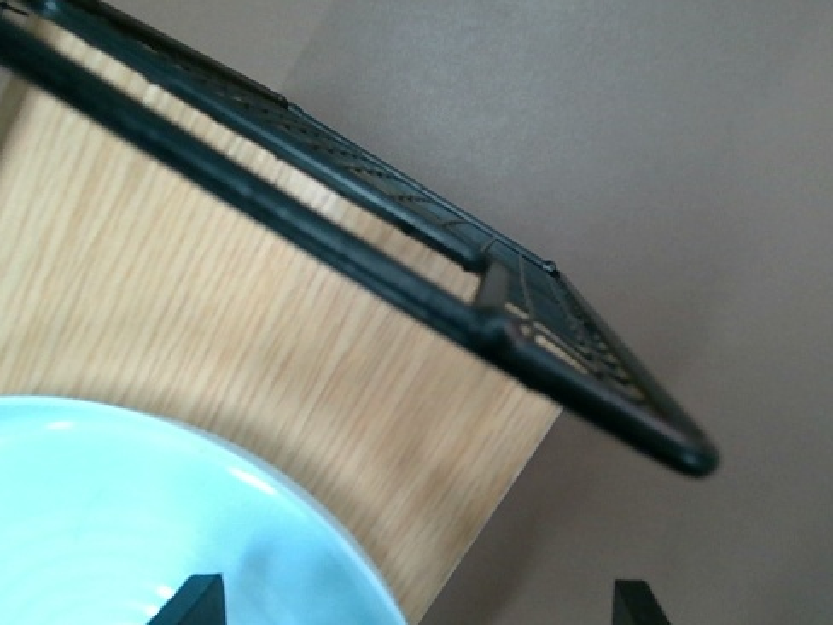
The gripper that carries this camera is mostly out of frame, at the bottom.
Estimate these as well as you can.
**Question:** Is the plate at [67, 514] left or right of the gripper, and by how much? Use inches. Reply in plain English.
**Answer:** 3.6 in left or so.

